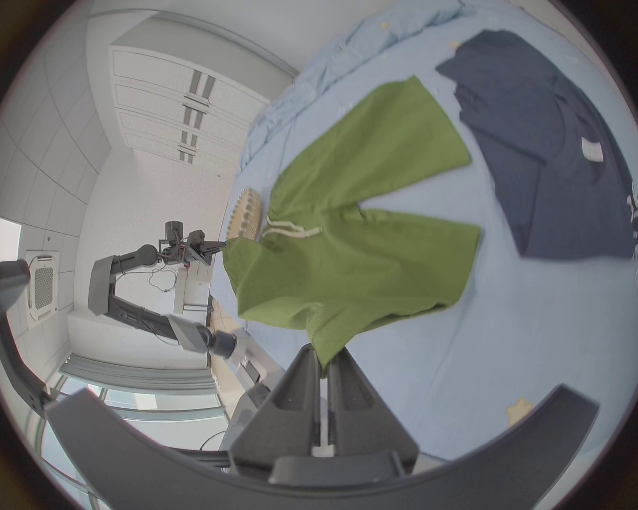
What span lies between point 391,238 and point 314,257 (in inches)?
5.64

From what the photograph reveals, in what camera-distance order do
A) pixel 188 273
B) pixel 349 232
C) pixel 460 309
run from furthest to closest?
1. pixel 188 273
2. pixel 349 232
3. pixel 460 309

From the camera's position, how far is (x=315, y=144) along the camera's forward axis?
0.42m

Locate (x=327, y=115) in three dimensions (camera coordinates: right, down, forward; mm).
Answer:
(28, -429, 436)

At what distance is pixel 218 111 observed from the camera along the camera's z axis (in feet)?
3.54

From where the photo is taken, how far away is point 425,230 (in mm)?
199

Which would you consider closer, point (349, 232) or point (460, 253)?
point (460, 253)

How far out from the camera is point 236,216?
70.6 centimetres

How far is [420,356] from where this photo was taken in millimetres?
174

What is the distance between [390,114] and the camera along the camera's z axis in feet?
0.86

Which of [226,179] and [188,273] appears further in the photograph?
[188,273]

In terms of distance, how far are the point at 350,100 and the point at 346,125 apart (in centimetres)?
14.6

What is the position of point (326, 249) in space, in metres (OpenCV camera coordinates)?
(0.015, -0.011, 0.299)

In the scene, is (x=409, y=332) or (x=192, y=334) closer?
(x=409, y=332)

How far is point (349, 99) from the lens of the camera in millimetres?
372

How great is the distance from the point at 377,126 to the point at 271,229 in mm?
357

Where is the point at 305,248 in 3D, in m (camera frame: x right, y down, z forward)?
(-0.025, -0.015, 0.348)

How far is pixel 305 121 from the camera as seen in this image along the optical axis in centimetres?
53.9

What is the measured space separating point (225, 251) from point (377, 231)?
35.8 centimetres

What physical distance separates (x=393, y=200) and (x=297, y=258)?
0.21m

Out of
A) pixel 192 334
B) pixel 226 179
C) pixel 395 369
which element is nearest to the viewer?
pixel 395 369

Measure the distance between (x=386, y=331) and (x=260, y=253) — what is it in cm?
26.5

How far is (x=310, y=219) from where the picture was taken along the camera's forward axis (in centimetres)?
34.5
